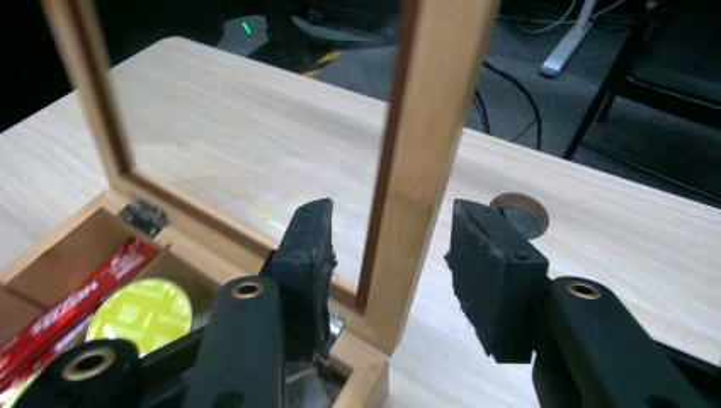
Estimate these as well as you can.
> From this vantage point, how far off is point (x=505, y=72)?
around 1497 mm
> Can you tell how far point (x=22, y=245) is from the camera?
around 327 mm
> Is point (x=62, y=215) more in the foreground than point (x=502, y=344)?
no
